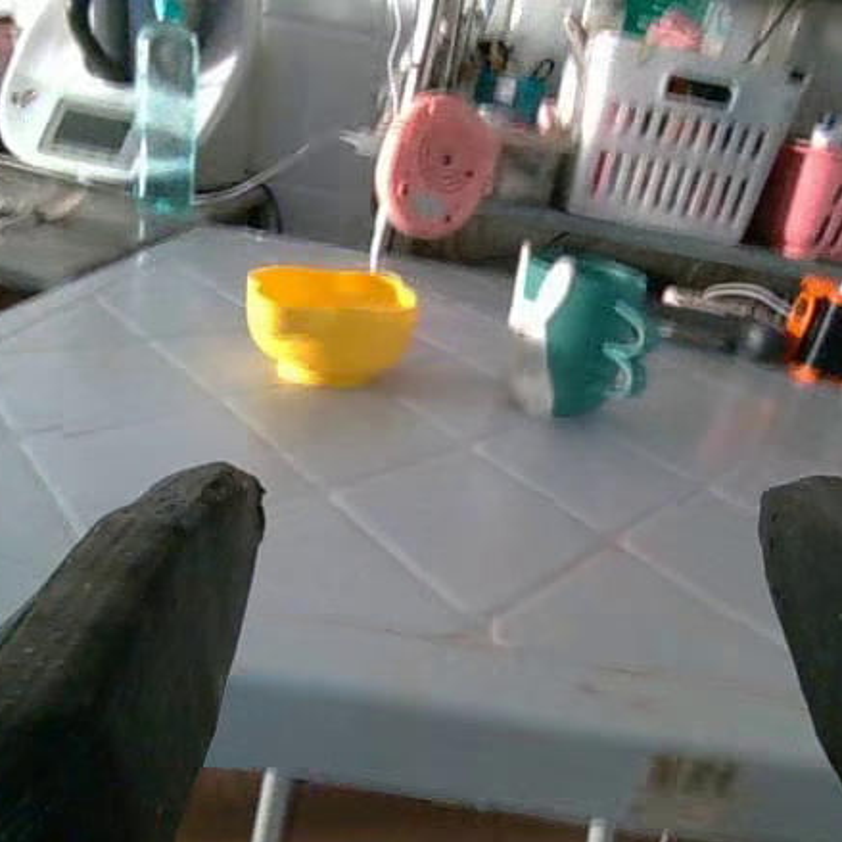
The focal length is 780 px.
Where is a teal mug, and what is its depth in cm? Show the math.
Position in the image: (582, 327)
Edges: (511, 325), (649, 348)
Size in pixels = sqrt((649 - 511)**2 + (348 - 325)**2) = 140 px
True size ~ 8.8 cm
Distance = focal length * true size / size in pixels = 780 * 8.8 / 140 = 49.0 cm
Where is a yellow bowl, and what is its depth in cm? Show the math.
Position in the image: (336, 327)
Edges: (249, 321), (413, 333)
Size in pixels = sqrt((413 - 249)**2 + (333 - 321)**2) = 164 px
True size ~ 10.0 cm
Distance = focal length * true size / size in pixels = 780 * 10.0 / 164 = 47.6 cm
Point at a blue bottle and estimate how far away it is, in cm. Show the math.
Position in the image: (165, 183)
Edges: (136, 106), (193, 107)
Size in pixels = sqrt((193 - 136)**2 + (107 - 106)**2) = 57 px
True size ~ 6.5 cm
Distance = focal length * true size / size in pixels = 780 * 6.5 / 57 = 88.9 cm
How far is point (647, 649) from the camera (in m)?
0.298
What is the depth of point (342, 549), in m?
0.323
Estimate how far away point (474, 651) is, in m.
0.279
